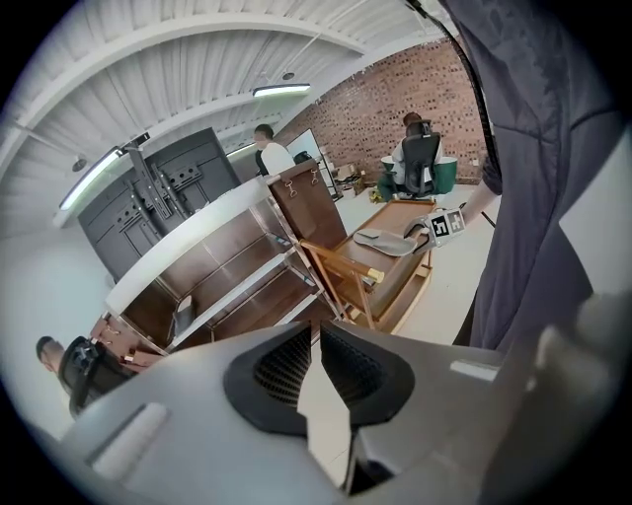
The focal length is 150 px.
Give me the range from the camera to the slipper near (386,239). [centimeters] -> It's 57.6 cm away.
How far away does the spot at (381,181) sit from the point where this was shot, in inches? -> It's roughly 75.6 in from the lens.
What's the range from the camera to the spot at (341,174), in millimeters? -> Around 3347 mm.
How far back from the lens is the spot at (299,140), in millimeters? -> Estimated at 3079 mm.
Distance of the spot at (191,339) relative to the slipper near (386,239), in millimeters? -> ~1105 mm
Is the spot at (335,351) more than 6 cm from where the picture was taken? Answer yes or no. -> yes
